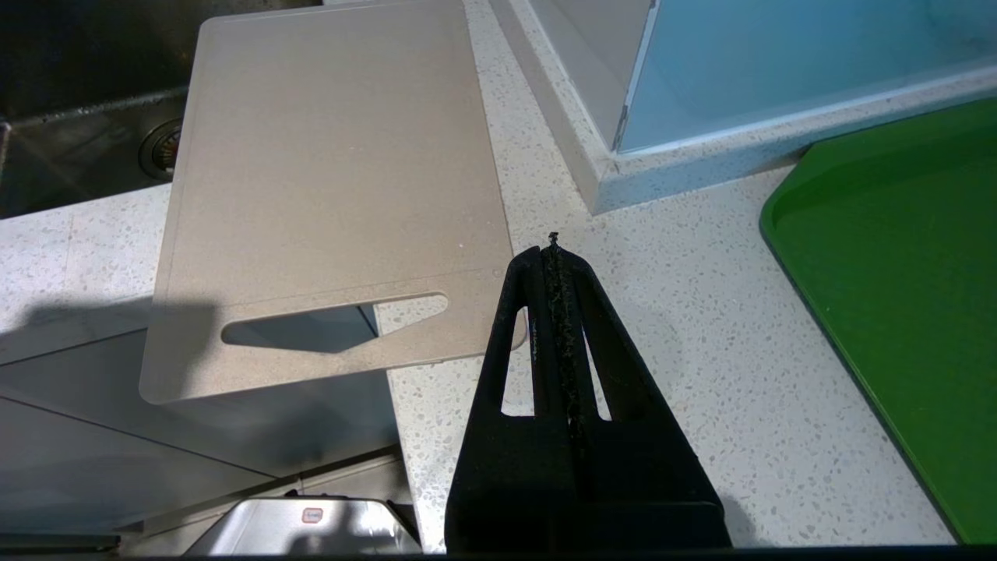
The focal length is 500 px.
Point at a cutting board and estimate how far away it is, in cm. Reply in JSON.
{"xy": [334, 179], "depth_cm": 37.9}
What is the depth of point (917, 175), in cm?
37.5
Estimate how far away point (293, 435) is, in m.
0.750
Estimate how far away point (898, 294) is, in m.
0.333
